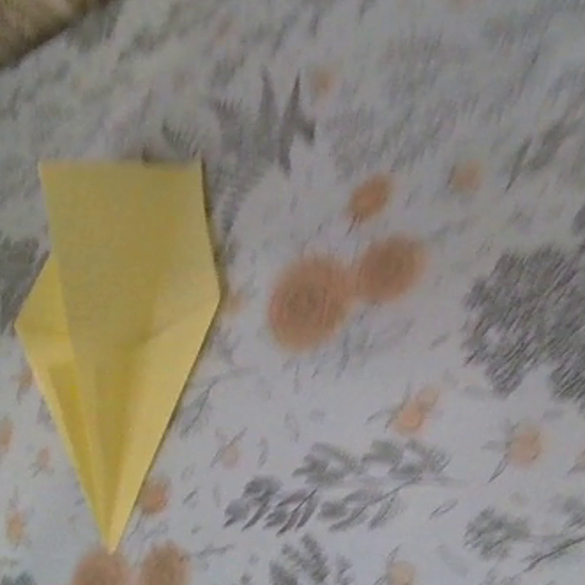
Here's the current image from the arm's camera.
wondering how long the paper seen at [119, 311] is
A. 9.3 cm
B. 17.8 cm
B
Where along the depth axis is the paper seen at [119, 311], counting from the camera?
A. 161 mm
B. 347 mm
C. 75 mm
B
